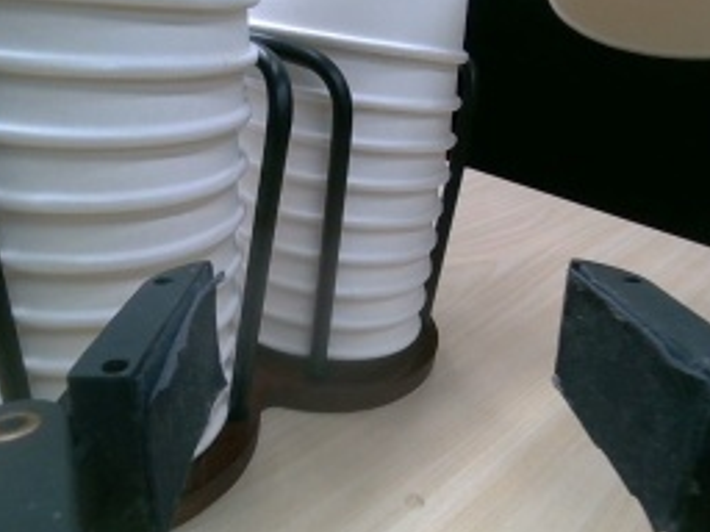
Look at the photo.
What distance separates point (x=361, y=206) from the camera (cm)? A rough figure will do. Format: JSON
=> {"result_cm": 21}
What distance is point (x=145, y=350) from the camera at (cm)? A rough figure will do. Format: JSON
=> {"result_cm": 7}
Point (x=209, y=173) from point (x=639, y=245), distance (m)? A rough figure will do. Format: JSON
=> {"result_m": 0.39}
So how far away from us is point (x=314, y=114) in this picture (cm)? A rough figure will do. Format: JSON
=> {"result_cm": 20}
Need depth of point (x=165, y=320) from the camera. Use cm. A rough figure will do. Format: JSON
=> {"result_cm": 8}
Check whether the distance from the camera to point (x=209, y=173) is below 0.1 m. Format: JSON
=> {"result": false}
